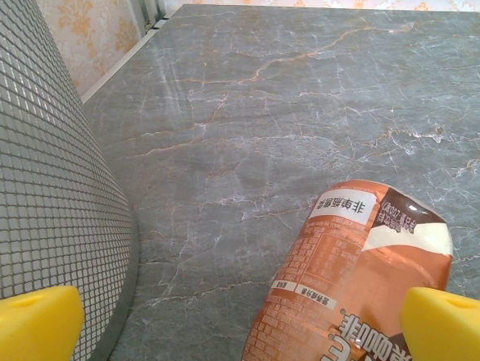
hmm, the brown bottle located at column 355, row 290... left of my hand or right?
Right
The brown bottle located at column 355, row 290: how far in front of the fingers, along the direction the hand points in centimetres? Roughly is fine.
About 1 cm
